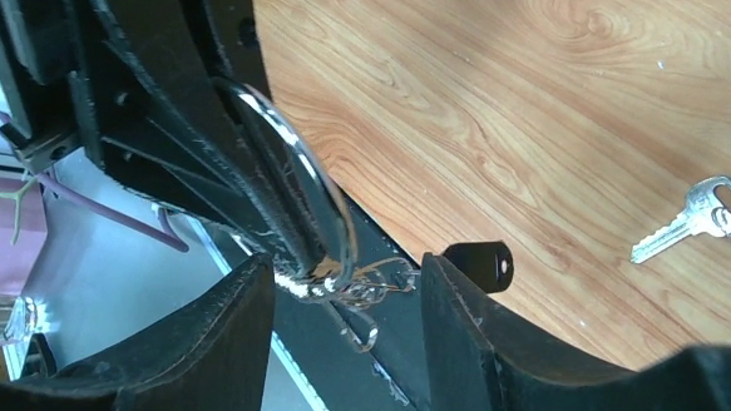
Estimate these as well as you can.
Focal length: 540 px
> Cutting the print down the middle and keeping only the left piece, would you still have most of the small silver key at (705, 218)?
No
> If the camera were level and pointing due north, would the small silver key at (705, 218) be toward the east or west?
East
